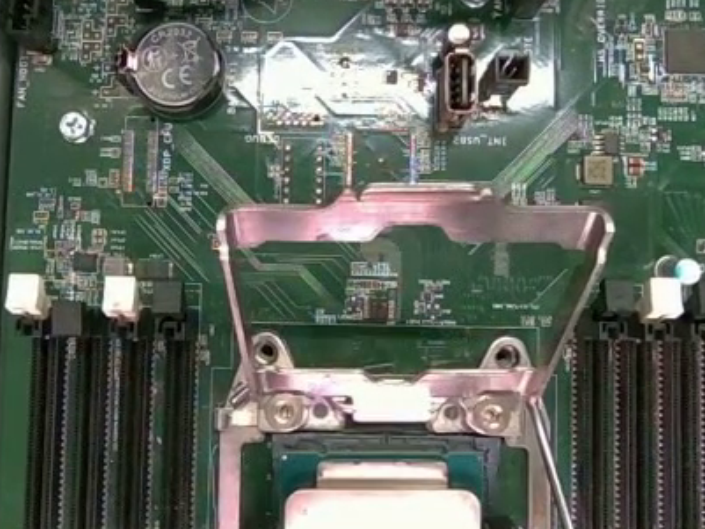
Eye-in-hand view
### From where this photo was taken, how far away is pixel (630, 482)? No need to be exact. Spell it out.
sixteen centimetres

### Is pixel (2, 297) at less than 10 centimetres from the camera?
no

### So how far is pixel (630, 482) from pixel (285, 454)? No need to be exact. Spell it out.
eight centimetres

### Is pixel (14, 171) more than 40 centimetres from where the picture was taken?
no

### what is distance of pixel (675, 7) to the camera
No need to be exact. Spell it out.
seventeen centimetres

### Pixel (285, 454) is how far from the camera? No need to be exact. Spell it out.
fifteen centimetres

